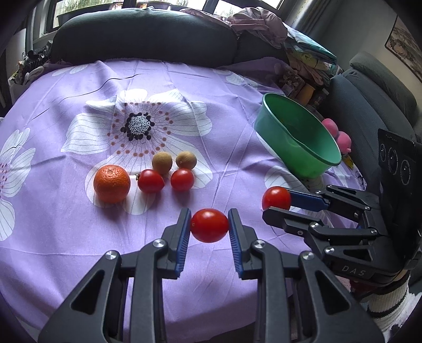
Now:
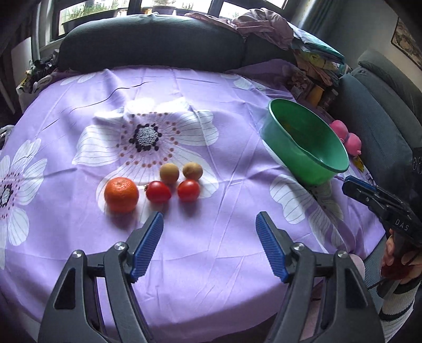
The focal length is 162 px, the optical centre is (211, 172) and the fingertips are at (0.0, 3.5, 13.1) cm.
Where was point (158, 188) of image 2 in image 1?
[150, 177]
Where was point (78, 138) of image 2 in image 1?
[68, 126]
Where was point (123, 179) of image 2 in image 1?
[114, 167]
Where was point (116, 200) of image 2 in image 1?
[107, 189]
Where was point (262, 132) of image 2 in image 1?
[255, 125]
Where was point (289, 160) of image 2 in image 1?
[284, 152]
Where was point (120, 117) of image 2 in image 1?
[112, 106]
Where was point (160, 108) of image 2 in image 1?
[153, 98]
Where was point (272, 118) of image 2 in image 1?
[266, 111]
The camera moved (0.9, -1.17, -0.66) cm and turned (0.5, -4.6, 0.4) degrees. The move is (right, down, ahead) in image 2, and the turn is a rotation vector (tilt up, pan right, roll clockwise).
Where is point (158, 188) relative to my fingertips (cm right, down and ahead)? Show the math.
In image 1: (150, 177)
Lens distortion: small
Corrected for the turn = (150, 177) rotated by (-0.5, 4.6, -0.4) degrees = (164, 179)
Parallax in y = 179 - 188 = -9 px, too small to triangulate
Depth by eye: about 18.0 cm
Right of the camera: about -6.2 cm
Down from the camera: about 1.8 cm
From the fingertips = (right, down, depth) - fingertips = (-6.2, 1.8, 18.0) - (0.0, 3.5, 13.1) = (-6.2, -1.7, 4.9) cm
If I closed now, would that point be between the fingertips? no
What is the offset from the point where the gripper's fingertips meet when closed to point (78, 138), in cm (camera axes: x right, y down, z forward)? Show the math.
In image 1: (68, 126)
Lens distortion: too large to triangulate
Depth by eye: about 18.2 cm
Right of the camera: about -20.5 cm
Down from the camera: about -5.3 cm
From the fingertips = (right, down, depth) - fingertips = (-20.5, -5.3, 18.2) - (0.0, 3.5, 13.1) = (-20.5, -8.8, 5.1) cm
If I closed now, would that point be between the fingertips? no
